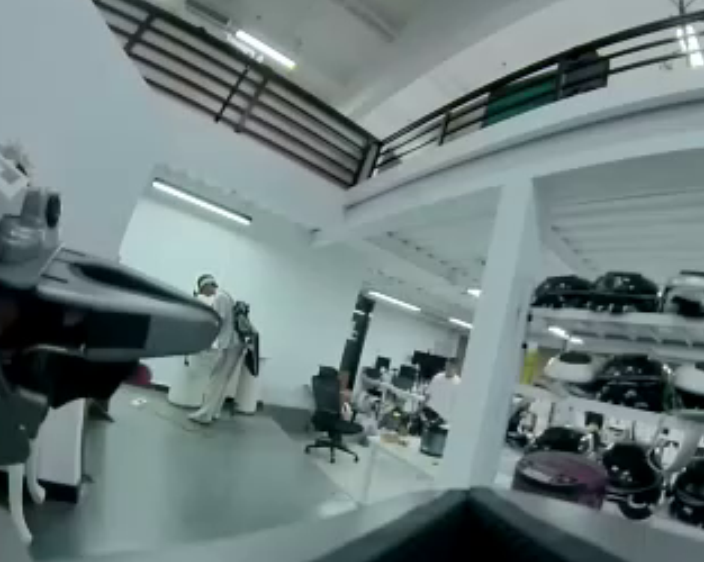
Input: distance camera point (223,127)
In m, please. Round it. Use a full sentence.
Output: Point (223,127) has a depth from the camera of 3.5 metres.
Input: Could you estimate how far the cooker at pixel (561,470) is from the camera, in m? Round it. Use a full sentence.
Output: From the look of it, the cooker at pixel (561,470) is 0.8 metres from the camera.
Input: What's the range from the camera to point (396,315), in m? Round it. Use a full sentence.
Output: Point (396,315) has a depth from the camera of 6.4 metres.
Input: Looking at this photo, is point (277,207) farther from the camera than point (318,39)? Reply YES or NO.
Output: NO
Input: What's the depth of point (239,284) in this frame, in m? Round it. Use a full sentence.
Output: In camera coordinates, point (239,284) has a depth of 4.6 metres.
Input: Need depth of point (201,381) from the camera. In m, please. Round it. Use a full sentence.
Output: From where the picture was taken, point (201,381) is about 3.8 metres away.
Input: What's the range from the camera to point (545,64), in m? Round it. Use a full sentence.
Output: Along the camera's viewing axis, point (545,64) is 2.2 metres out.
